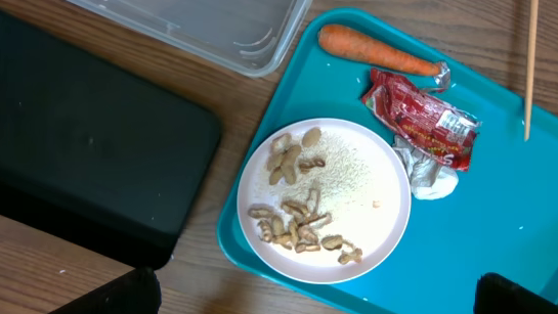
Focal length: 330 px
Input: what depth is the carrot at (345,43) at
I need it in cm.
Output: About 31.9cm from the camera.
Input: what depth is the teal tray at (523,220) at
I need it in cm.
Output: About 39.4cm from the camera.
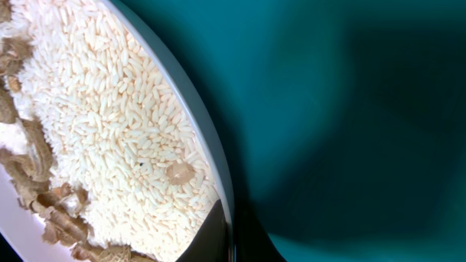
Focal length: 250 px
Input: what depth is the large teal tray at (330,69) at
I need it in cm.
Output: About 6.6cm from the camera.
